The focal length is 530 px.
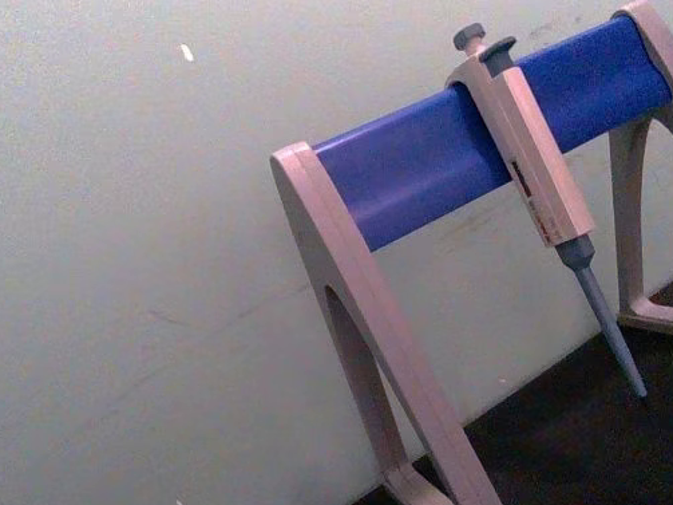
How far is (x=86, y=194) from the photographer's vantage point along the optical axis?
13.06 inches

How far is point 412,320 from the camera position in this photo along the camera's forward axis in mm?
405

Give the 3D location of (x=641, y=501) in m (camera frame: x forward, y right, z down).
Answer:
(0.253, 0.152, 0.124)

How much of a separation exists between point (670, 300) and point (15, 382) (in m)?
0.466

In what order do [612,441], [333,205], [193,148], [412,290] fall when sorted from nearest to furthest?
[333,205]
[612,441]
[193,148]
[412,290]

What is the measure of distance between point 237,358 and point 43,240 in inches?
5.74

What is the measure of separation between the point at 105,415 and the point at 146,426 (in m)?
0.028

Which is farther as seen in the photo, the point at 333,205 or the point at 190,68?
the point at 190,68

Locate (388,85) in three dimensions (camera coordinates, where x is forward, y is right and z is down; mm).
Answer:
(380, 38, -120)

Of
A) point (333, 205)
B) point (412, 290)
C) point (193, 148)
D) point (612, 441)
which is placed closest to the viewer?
point (333, 205)

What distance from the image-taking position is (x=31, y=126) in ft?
1.042

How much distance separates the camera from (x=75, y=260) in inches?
13.21

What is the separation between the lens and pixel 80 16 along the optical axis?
31.7 cm

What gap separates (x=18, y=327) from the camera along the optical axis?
0.331m

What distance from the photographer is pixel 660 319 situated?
362 mm

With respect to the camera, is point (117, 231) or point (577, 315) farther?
point (577, 315)

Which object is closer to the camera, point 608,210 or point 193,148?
point 193,148

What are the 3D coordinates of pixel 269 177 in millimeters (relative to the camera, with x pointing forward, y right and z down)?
(365, -46, -51)

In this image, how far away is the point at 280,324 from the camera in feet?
1.250

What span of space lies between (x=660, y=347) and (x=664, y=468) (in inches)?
4.68

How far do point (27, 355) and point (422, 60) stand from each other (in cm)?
33.3

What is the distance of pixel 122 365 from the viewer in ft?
1.160

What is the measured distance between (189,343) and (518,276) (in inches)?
10.39
